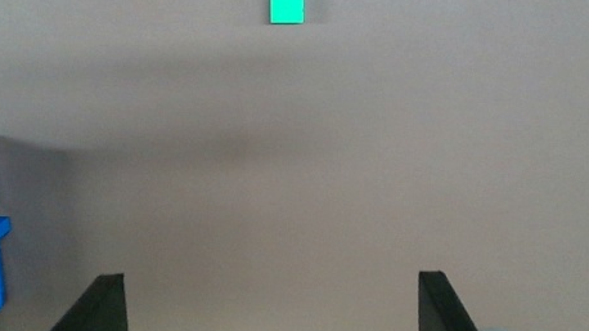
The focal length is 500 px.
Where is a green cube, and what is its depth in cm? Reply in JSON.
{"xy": [286, 1], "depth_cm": 54.8}
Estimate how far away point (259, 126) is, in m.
0.60
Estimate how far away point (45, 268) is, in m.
0.65
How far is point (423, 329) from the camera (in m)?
0.14
